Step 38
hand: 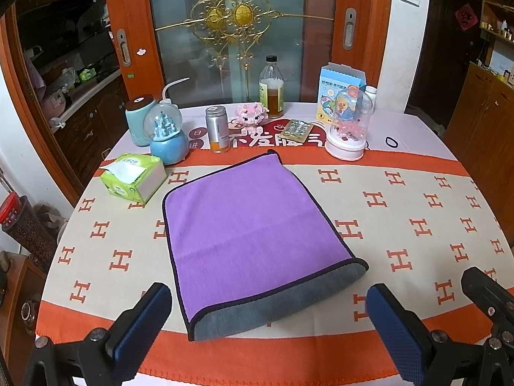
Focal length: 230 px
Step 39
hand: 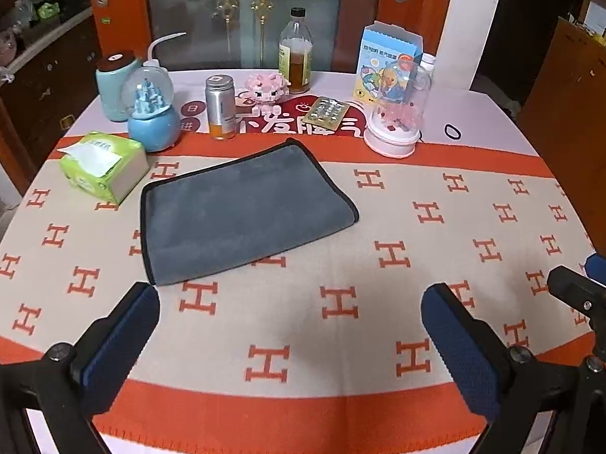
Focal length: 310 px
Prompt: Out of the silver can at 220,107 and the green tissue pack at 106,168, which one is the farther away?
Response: The silver can lies farther out.

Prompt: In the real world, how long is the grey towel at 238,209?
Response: Maybe 29 cm.

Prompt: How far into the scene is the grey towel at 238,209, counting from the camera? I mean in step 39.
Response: The grey towel at 238,209 sits about 44 cm away.

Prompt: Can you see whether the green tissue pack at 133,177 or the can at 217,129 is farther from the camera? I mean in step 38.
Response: My answer is the can.

